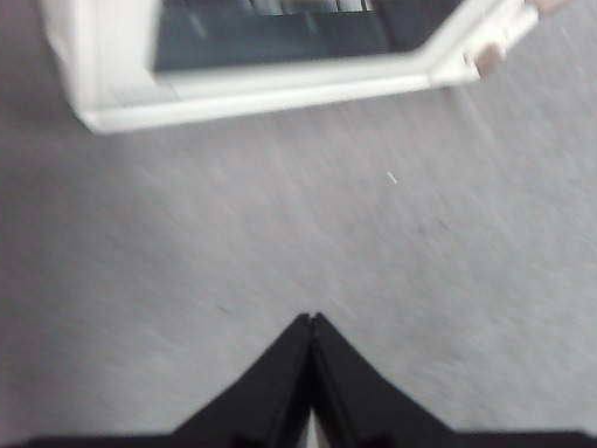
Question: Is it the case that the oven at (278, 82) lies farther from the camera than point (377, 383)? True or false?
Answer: true

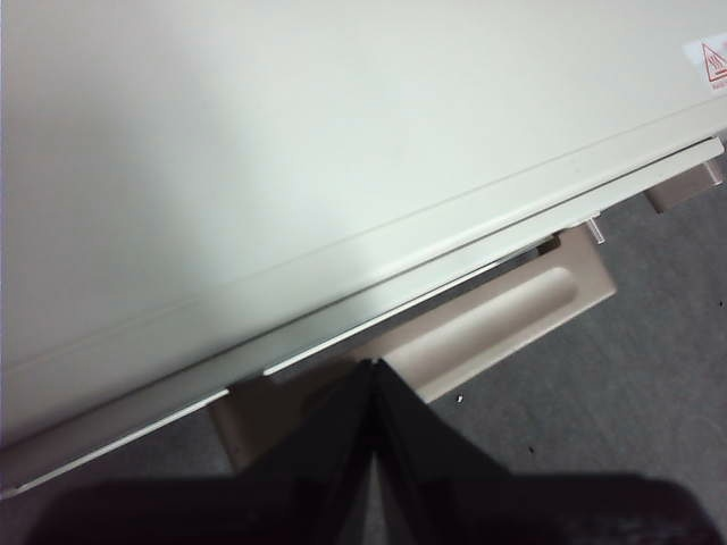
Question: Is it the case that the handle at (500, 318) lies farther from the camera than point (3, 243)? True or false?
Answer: true

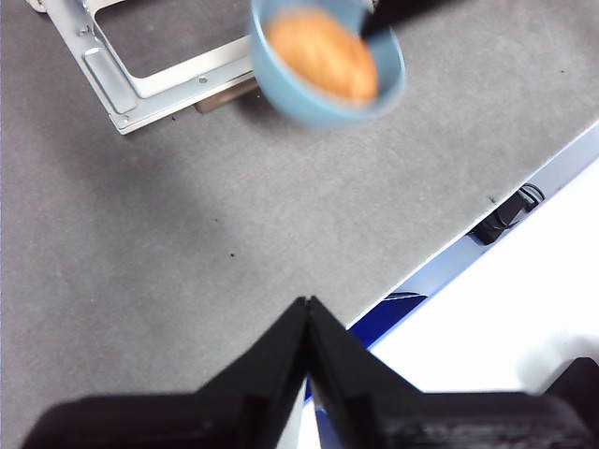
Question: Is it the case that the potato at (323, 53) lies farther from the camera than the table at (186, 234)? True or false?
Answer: false

